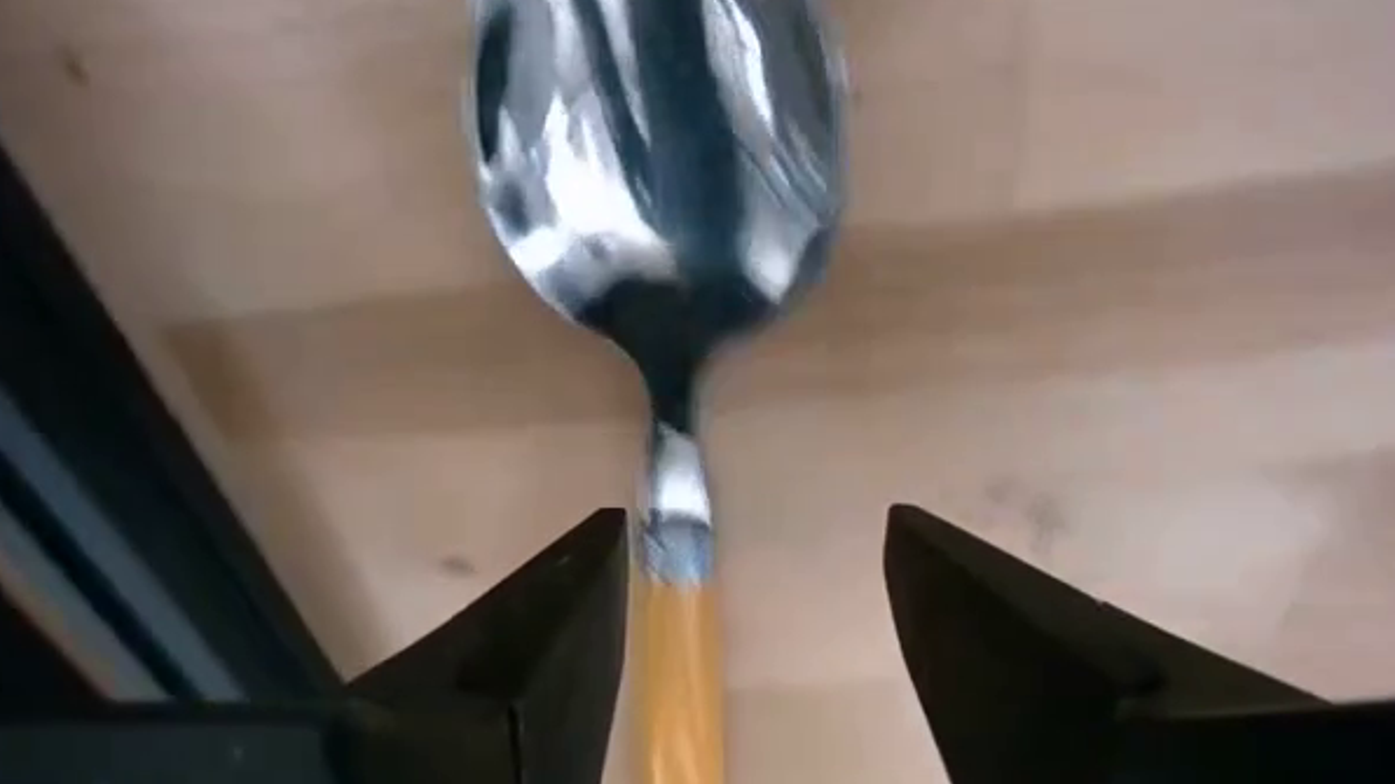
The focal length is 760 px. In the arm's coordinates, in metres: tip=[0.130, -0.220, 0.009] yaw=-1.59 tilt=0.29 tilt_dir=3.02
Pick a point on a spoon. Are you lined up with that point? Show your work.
Spoon: pixel (656, 148)
Going straight down, the gripper lands at: (748, 469)
Offset right in the image ~ -0.013 m
Offset up in the image ~ 0.054 m
Image right, in the arm's axes = (cos(yaw), sin(yaw)) = (cos(-1.59), sin(-1.59)) = (-0.019, -1.000)
Image up, in the arm's axes = (-sin(yaw), cos(yaw)) = (1.000, -0.019)
Move = offset right * image right + offset up * image up = -0.013 * (-0.019, -1.000) + 0.054 * (1.000, -0.019) = (0.054, 0.012) m
Goal = tip + move = (0.130, -0.220) + (0.054, 0.012) = (0.184, -0.208) m
Length of the move = sqrt(0.054**2 + 0.012**2) = 0.055 m
Lined up (within 0.02 m)? 0.055 >= 0.02, so no
